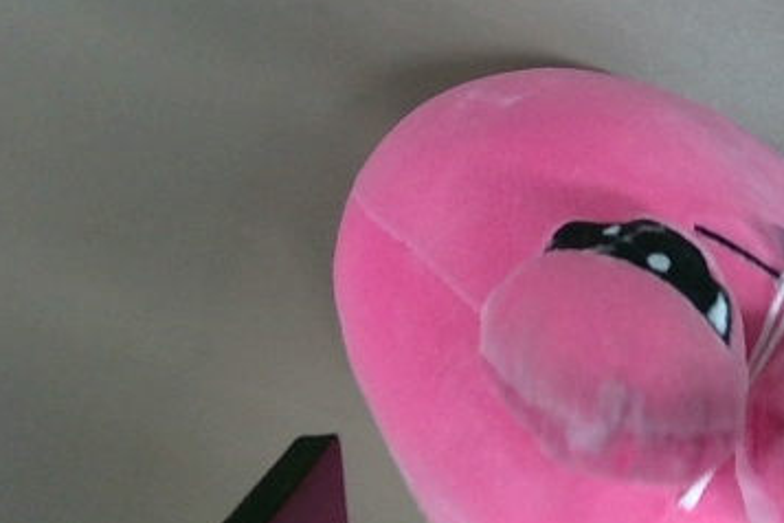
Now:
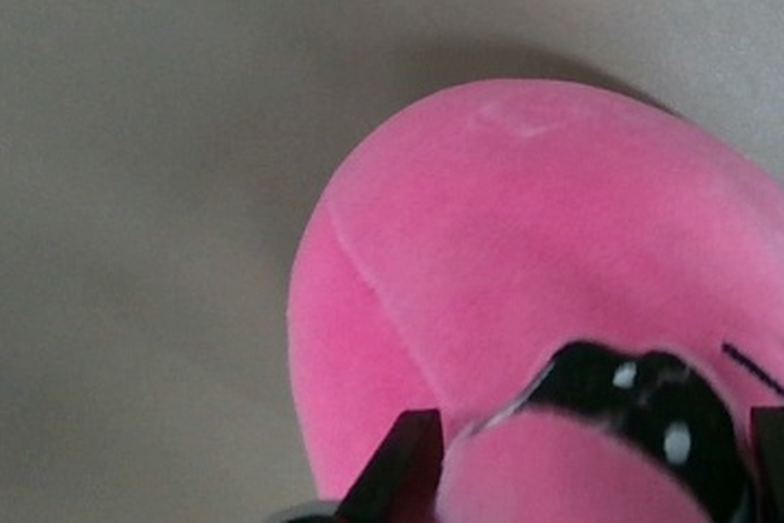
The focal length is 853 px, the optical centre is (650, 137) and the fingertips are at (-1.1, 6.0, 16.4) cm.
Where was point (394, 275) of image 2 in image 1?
[418, 226]
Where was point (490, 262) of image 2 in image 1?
[493, 195]
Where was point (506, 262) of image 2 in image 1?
[506, 192]
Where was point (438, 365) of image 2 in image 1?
[465, 282]
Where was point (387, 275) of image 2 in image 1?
[413, 228]
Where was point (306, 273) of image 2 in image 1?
[346, 253]
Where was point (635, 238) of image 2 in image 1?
[608, 156]
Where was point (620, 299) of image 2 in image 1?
[602, 202]
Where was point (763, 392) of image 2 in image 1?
[734, 259]
